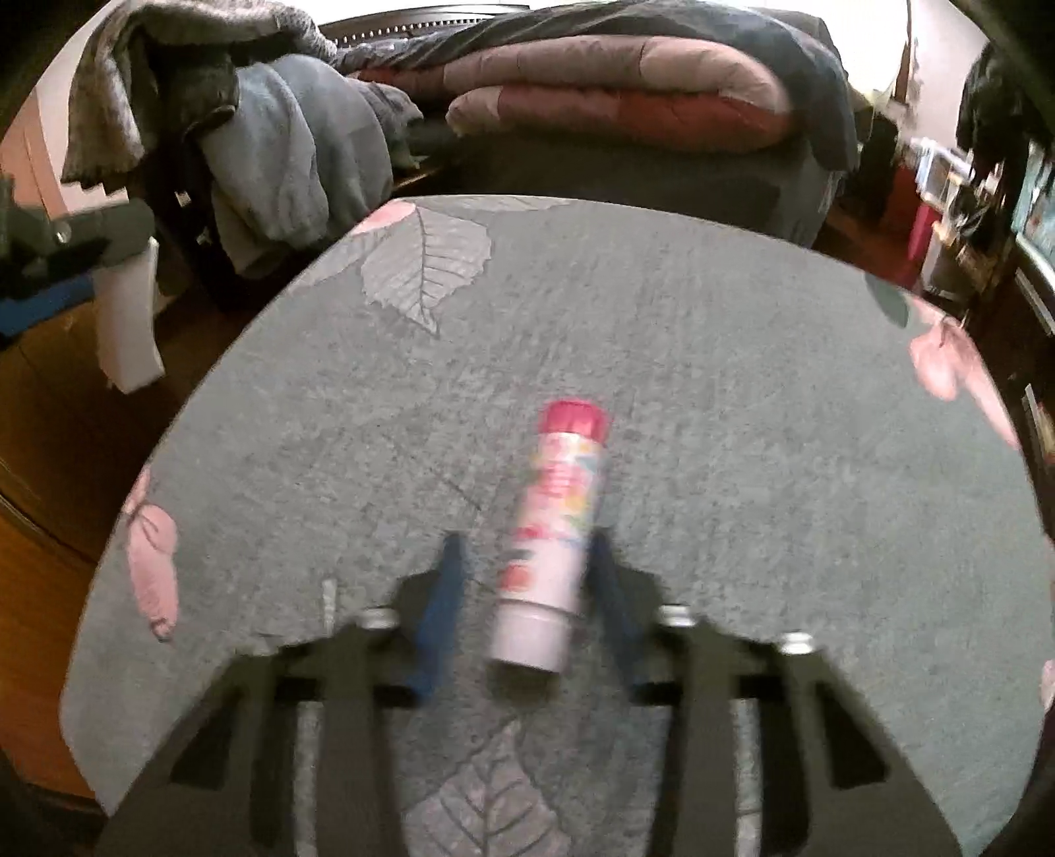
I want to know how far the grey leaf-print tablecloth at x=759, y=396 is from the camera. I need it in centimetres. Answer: The distance from the camera to the grey leaf-print tablecloth at x=759, y=396 is 15.9 cm.
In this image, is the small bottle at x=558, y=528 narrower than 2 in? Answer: Yes.
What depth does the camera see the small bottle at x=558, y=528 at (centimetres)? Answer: The small bottle at x=558, y=528 is at a depth of 11.0 cm.
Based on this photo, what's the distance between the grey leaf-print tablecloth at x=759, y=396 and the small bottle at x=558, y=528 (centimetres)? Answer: In the real scene, the grey leaf-print tablecloth at x=759, y=396 and the small bottle at x=558, y=528 are separated by 11.5 cm, point to point.
